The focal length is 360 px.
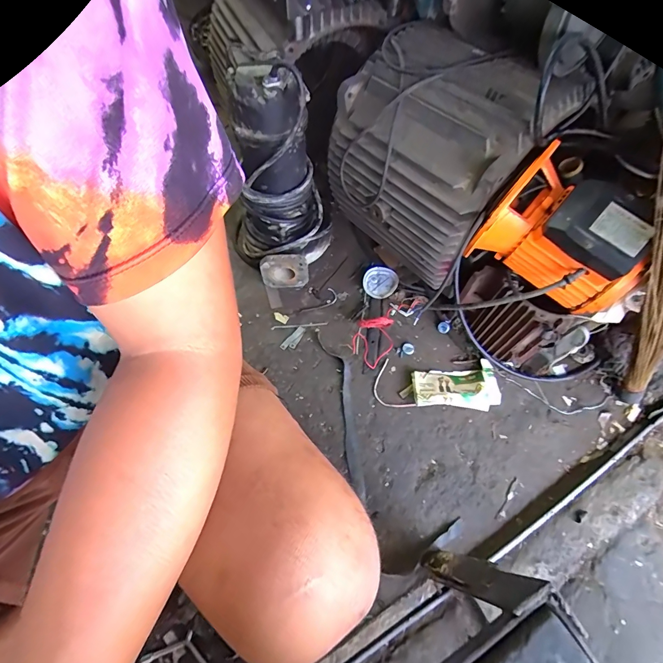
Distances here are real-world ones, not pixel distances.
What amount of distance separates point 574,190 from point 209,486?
2.057ft

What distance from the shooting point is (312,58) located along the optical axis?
105.8cm

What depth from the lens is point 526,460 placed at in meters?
0.736

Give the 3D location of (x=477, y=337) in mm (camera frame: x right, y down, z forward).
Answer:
(333, 13, 818)

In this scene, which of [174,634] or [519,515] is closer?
[174,634]

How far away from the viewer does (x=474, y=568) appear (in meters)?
0.483

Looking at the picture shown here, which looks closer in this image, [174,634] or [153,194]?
[153,194]

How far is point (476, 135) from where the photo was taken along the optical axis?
0.566 meters

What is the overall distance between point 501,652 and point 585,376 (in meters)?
0.687

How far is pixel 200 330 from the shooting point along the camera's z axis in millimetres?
215

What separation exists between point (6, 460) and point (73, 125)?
10.72 inches

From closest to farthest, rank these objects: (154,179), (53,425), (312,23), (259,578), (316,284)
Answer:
(154,179) < (259,578) < (53,425) < (312,23) < (316,284)

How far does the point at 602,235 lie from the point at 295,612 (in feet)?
1.932

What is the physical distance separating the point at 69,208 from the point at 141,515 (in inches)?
6.15

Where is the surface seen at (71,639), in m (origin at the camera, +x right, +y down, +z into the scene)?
(-0.121, 0.144, 0.167)

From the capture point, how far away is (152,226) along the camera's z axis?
179mm

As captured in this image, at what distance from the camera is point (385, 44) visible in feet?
2.157

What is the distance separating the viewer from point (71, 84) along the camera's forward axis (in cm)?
13.9

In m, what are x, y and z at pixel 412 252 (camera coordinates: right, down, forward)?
(0.164, -0.159, 0.724)

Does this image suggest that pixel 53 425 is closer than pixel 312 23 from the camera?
Yes

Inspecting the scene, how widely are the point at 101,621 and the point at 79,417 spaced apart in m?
0.150

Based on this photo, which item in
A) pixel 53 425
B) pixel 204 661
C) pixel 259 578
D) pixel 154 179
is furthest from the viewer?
pixel 204 661

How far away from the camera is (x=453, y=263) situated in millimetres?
672
